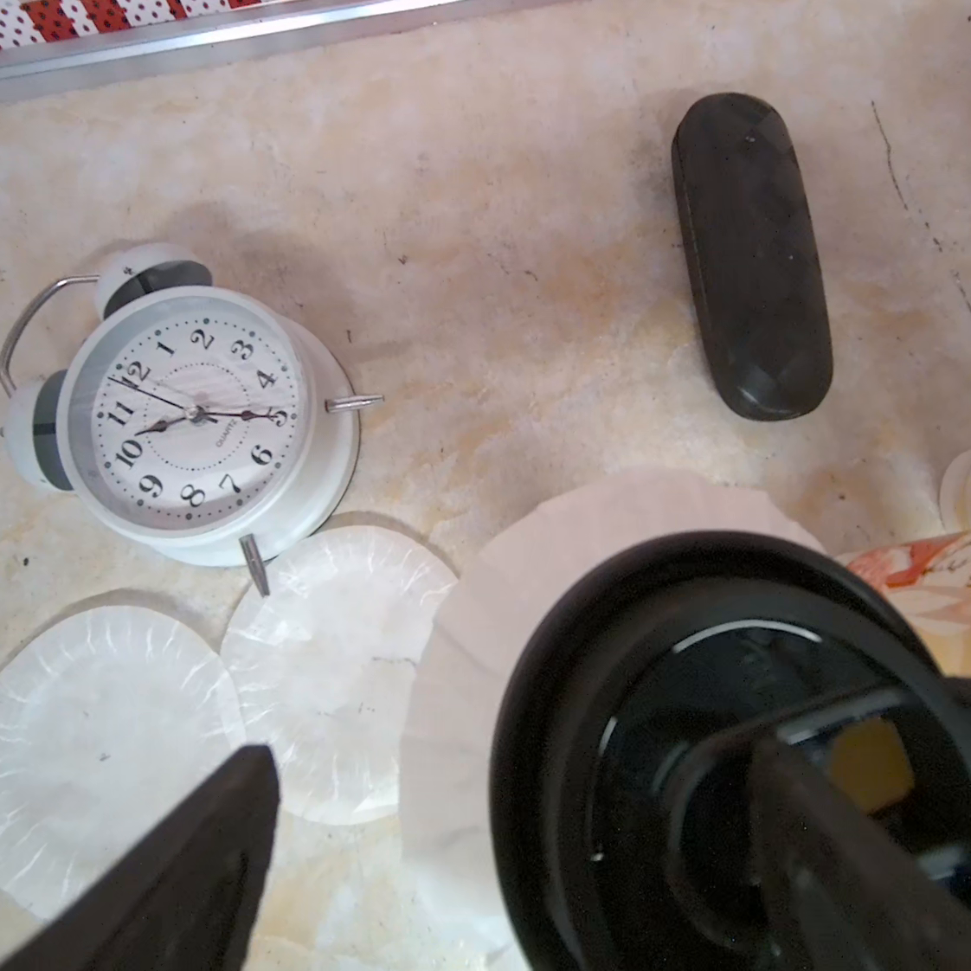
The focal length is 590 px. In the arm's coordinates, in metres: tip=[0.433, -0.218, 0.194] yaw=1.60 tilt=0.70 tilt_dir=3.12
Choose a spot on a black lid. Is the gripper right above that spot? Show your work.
Black lid: at (641, 643)
Where the gripper would land: (509, 771)
Gap right in the picture ≈ 0.022 m
Gap up in the picture ≈ 0.019 m
Picture right, in the arm's axes = (cos(yaw), sin(yaw)) = (cos(1.60), sin(1.60)) = (-0.029, 1.000)
Picture up, in the arm's axes = (-sin(yaw), cos(yaw)) = (-1.000, -0.029)
Move = gap right * picture right + gap up * picture up = 0.022 * (-0.029, 1.000) + 0.019 * (-1.000, -0.029) = (-0.020, 0.021) m
New position = tip + move = (0.433, -0.218) + (-0.020, 0.021) = (0.413, -0.197) m
Length of the move = sqrt((-0.020)^2 + 0.021^2) = 0.029 m
Lined up (within 0.02 m)? 0.029 >= 0.02, so no
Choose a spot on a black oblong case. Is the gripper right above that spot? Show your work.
Black oblong case: at (748, 255)
Where the gripper would land: (509, 771)
Gap right in the picture ≈ 0.121 m
Gap up in the picture ≈ 0.173 m
Picture right, in the arm's axes = (cos(yaw), sin(yaw)) = (cos(1.60), sin(1.60)) = (-0.029, 1.000)
Picture up, in the arm's axes = (-sin(yaw), cos(yaw)) = (-1.000, -0.029)
Move = gap right * picture right + gap up * picture up = 0.121 * (-0.029, 1.000) + 0.173 * (-1.000, -0.029) = (-0.177, 0.116) m
New position = tip + move = (0.433, -0.218) + (-0.177, 0.116) = (0.256, -0.102) m
Length of the move = sqrt((-0.177)^2 + 0.116^2) = 0.212 m
Lined up (within 0.02 m)? 0.212 >= 0.02, so no
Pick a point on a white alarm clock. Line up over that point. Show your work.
White alarm clock: at (200, 422)
Where the gripper would land: (509, 771)
Gap right in the picture ≈ -0.124 m
Gap up in the picture ≈ 0.093 m
Picture right, in the arm's axes = (cos(yaw), sin(yaw)) = (cos(1.60), sin(1.60)) = (-0.029, 1.000)
Picture up, in the arm's axes = (-sin(yaw), cos(yaw)) = (-1.000, -0.029)
Move = gap right * picture right + gap up * picture up = -0.124 * (-0.029, 1.000) + 0.093 * (-1.000, -0.029) = (-0.089, -0.127) m
New position = tip + move = (0.433, -0.218) + (-0.089, -0.127) = (0.344, -0.345) m
Length of the move = sqrt((-0.089)^2 + (-0.127)^2) = 0.155 m
Lined up before the move (within 0.02 m)? 0.155 >= 0.02, so no
